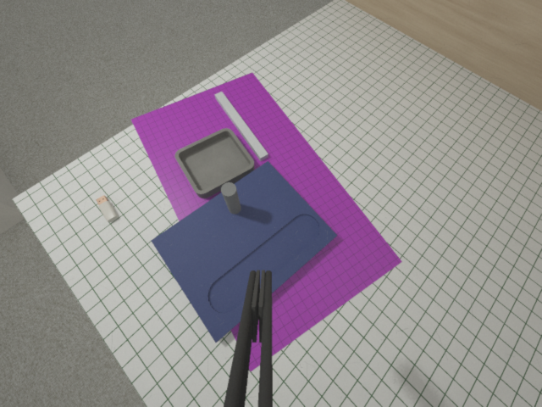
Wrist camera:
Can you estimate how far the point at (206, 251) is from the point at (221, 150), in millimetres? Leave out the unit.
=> 164
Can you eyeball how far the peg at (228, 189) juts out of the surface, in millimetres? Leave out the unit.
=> 61
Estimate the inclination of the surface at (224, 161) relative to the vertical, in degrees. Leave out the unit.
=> 90
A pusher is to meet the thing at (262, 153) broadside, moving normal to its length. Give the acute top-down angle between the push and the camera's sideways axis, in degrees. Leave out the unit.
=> 37
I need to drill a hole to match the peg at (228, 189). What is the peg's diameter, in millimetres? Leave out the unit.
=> 17
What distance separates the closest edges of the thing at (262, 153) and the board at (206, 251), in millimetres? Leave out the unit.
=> 13
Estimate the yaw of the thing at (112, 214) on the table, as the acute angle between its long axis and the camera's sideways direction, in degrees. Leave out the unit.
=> 52
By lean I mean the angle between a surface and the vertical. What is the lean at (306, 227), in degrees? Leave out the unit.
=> 90
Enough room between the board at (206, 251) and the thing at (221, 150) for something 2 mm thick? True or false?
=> True.
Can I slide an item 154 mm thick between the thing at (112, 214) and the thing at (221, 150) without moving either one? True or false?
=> False.
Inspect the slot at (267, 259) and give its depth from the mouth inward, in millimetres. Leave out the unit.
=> 3
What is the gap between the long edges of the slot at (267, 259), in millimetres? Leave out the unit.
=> 40
